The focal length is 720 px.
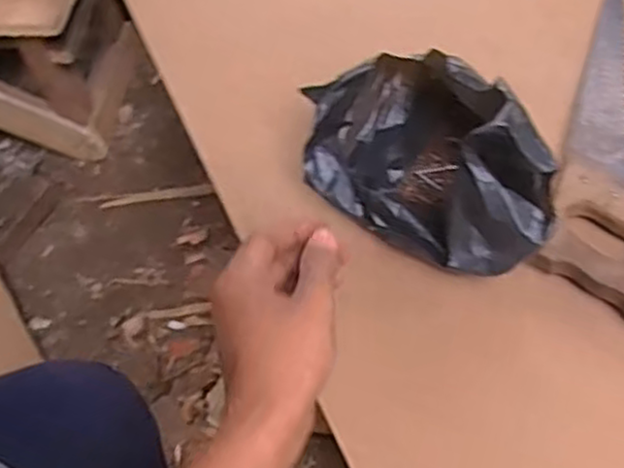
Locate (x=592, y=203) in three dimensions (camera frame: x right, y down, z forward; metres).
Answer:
(0.225, -0.024, 0.551)

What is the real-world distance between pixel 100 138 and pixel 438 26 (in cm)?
62.4

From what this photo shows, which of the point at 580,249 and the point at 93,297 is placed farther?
the point at 93,297

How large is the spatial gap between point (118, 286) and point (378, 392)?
0.58 m

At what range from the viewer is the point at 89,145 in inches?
45.35

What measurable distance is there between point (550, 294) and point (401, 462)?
0.17 m

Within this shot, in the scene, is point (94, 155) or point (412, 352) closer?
point (412, 352)

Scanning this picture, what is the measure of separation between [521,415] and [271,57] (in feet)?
1.37

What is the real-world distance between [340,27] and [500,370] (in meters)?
0.39

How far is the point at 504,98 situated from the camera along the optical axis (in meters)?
0.51

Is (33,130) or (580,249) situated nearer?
(580,249)

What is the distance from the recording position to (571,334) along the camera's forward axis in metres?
0.52

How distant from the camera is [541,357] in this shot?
51.4 cm

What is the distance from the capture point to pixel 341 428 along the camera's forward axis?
50.3cm

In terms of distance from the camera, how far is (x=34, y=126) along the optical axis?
1.13 meters

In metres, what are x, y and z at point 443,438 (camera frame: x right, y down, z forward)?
(0.092, 0.143, 0.497)

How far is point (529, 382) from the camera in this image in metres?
0.51

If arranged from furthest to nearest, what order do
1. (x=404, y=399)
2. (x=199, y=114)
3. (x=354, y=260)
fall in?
(x=199, y=114)
(x=354, y=260)
(x=404, y=399)

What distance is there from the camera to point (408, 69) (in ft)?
2.04

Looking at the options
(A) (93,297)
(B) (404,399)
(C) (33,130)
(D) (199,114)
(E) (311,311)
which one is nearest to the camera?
(E) (311,311)

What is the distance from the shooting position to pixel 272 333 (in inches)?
15.54

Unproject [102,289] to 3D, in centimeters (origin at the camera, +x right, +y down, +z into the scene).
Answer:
(-27.2, 7.3, 101.5)

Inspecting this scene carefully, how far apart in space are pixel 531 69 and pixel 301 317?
1.367ft
